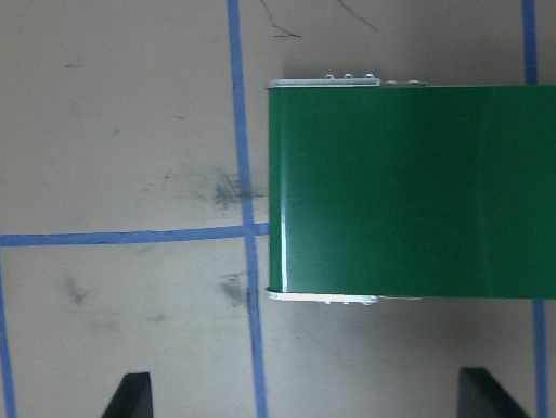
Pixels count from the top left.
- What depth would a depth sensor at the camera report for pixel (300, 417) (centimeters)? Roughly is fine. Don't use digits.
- Forty-five centimetres.
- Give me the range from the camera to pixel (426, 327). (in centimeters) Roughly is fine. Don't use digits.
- Forty-four centimetres.
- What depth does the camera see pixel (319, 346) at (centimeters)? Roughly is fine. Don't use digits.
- Forty-five centimetres.
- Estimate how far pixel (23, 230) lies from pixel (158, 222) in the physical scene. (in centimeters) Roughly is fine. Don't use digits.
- Thirteen centimetres.
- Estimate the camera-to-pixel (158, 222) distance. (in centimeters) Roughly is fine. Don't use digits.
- Forty-five centimetres.
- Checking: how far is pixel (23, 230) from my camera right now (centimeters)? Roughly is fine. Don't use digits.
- Forty-six centimetres.
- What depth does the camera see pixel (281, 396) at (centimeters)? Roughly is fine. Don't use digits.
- Forty-five centimetres.
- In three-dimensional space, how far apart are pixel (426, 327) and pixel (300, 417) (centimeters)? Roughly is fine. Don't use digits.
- Fourteen centimetres.
